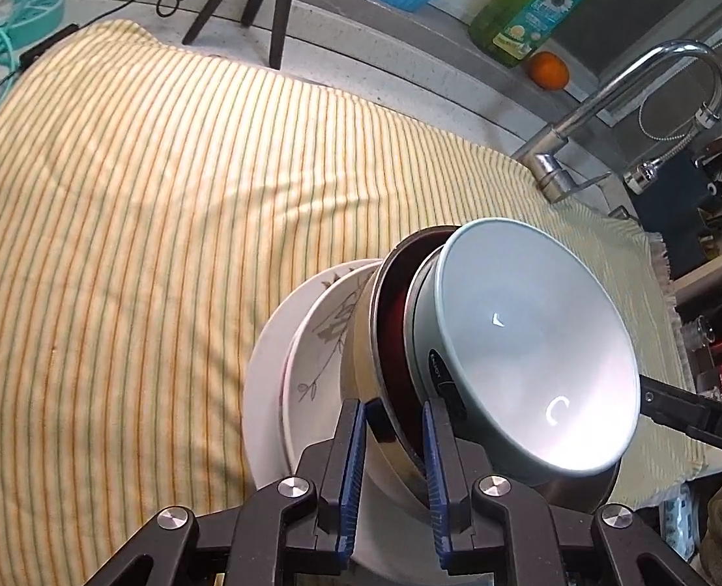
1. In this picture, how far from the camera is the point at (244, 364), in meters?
That's 0.210 meters.
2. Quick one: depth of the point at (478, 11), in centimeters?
Around 49.9 centimeters.
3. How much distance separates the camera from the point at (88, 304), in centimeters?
Roughly 18.0 centimeters.
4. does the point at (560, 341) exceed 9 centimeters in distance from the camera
Yes.
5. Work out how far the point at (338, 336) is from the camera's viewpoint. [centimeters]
20.5 centimeters from the camera.
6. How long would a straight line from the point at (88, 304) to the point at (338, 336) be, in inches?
It's about 5.5 inches.
